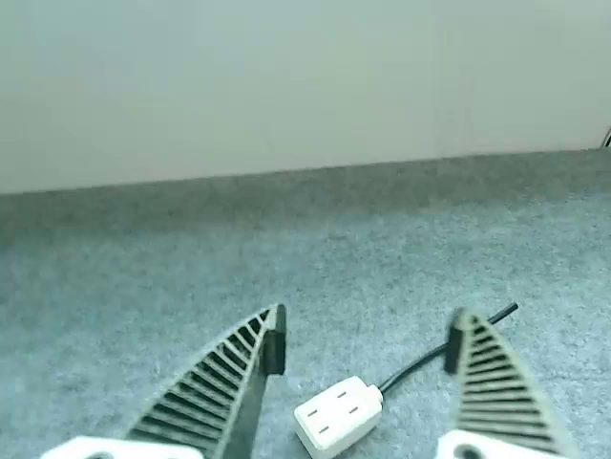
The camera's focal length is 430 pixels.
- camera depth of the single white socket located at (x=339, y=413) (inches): 9
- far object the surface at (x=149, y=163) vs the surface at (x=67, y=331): surface at (x=149, y=163)
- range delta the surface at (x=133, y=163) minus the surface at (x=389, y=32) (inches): 3
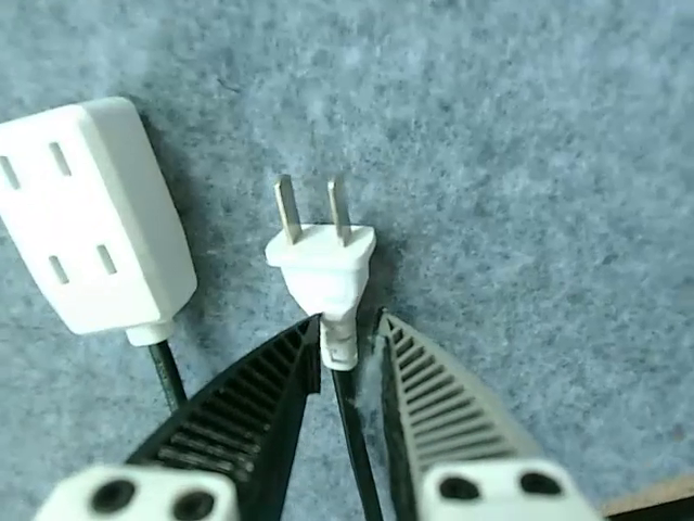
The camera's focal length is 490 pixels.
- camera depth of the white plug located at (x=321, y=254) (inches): 4
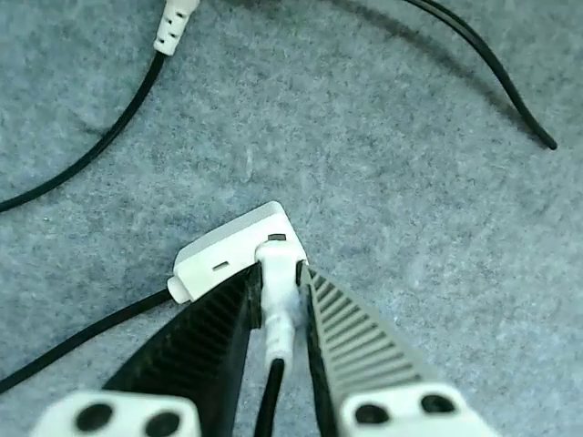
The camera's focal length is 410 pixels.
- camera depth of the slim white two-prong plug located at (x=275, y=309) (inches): 5
